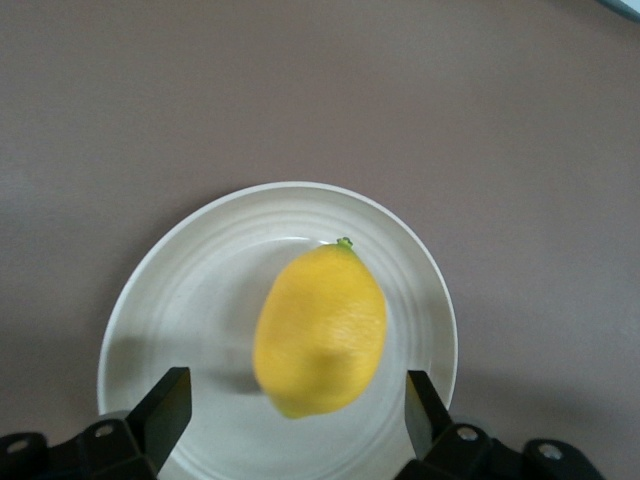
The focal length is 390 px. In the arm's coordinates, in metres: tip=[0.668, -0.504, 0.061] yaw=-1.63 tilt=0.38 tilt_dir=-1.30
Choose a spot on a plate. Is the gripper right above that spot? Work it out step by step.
Plate: pixel (190, 304)
Going straight down, the gripper lands at: (298, 390)
Error right in the picture ≈ -0.042 m
Error up in the picture ≈ 0.034 m
Picture right, in the arm's axes = (cos(yaw), sin(yaw)) = (cos(-1.63), sin(-1.63)) = (-0.059, -0.998)
Picture up, in the arm's axes = (-sin(yaw), cos(yaw)) = (0.998, -0.059)
Move = error right × picture right + error up × picture up = -0.042 × (-0.059, -0.998) + 0.034 × (0.998, -0.059) = (0.036, 0.040) m
Target = tip + move = (0.668, -0.504) + (0.036, 0.040) = (0.704, -0.464) m
Length of the move = √(0.036² + 0.040²) = 0.054 m
Lined up (within 0.02 m)? 0.054 ≥ 0.02, so no
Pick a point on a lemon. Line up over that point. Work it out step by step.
Lemon: pixel (321, 330)
Going straight down, the gripper lands at: (298, 390)
Error right in the picture ≈ 0.007 m
Error up in the picture ≈ 0.027 m
Picture right, in the arm's axes = (cos(yaw), sin(yaw)) = (cos(-1.63), sin(-1.63)) = (-0.059, -0.998)
Picture up, in the arm's axes = (-sin(yaw), cos(yaw)) = (0.998, -0.059)
Move = error right × picture right + error up × picture up = 0.007 × (-0.059, -0.998) + 0.027 × (0.998, -0.059) = (0.027, -0.009) m
Target = tip + move = (0.668, -0.504) + (0.027, -0.009) = (0.695, -0.513) m
Length of the move = √(0.027² + (-0.009)²) = 0.028 m
Lined up before moving (within 0.02 m)? 0.028 ≥ 0.02, so no
